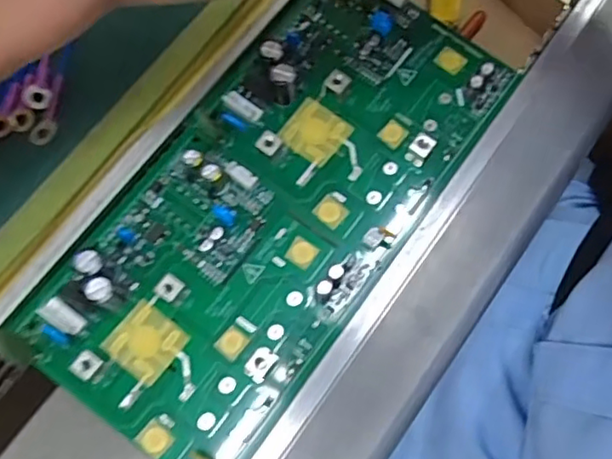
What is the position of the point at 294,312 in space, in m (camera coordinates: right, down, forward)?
(-0.005, 0.039, 0.276)

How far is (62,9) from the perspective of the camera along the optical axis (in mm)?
204

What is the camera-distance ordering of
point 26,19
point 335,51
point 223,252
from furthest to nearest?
point 335,51
point 223,252
point 26,19

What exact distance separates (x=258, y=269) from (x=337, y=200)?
52 mm

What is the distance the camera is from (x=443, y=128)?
304mm

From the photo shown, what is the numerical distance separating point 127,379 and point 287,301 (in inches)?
3.14

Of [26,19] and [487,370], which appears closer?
[26,19]

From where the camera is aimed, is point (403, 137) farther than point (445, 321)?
Yes

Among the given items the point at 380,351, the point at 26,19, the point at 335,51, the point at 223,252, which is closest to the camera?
the point at 26,19

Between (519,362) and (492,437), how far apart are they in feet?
0.15

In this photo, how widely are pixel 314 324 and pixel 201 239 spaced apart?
68 millimetres

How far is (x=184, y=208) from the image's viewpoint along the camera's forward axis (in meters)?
0.29

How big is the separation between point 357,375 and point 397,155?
0.370ft

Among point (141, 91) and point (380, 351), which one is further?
point (141, 91)

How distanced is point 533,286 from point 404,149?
13.9cm

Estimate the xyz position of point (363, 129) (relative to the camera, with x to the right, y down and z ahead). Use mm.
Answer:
(29, -51, 304)

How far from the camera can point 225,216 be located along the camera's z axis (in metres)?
0.28

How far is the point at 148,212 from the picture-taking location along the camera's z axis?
0.950 feet

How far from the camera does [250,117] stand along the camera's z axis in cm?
30.0

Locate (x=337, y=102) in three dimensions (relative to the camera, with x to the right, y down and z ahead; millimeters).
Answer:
(16, -65, 306)

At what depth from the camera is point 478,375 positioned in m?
0.35

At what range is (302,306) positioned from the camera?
277 millimetres

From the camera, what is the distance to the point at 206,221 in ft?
0.95
